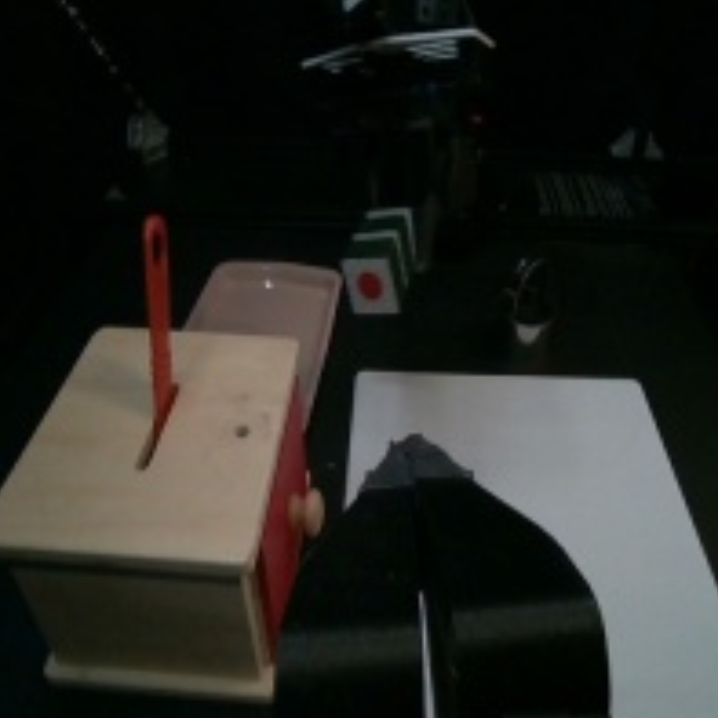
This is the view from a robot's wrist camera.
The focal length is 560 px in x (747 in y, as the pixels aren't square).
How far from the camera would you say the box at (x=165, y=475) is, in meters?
0.309
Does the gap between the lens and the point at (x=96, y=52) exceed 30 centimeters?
yes
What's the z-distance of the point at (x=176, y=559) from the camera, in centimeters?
27.7
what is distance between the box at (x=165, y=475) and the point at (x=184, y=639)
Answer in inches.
2.8
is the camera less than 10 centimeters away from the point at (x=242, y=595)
no
